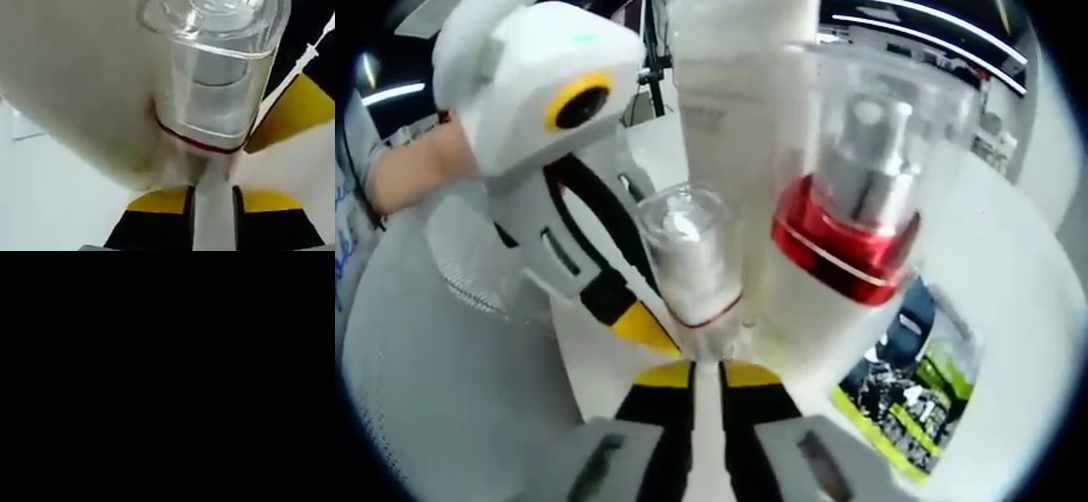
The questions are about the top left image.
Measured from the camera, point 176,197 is 10.4 centimeters away.
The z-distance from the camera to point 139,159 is 8.9 centimeters.
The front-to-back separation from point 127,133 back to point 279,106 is 2.4 centimeters.
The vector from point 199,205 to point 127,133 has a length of 8.9 centimeters.
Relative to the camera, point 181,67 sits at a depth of 5.9 centimeters.
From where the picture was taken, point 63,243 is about 14.2 centimeters away.
